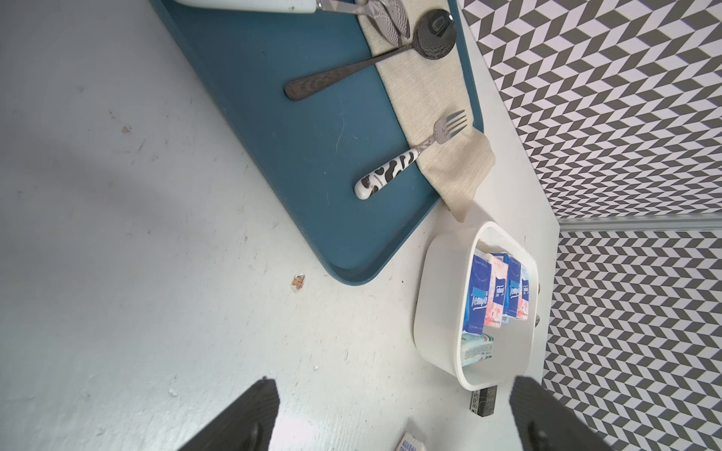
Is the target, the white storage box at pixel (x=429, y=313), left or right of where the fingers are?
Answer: Right.
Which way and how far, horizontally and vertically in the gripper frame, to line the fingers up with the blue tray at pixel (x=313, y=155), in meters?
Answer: 0.049 meters left, then 0.053 meters up.
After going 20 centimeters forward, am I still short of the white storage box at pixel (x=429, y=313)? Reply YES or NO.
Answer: NO.
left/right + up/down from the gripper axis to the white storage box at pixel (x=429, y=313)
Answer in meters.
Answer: 0.055 meters right, then 0.101 meters down.
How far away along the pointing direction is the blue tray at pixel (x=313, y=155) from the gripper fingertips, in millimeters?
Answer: 137 millimeters.
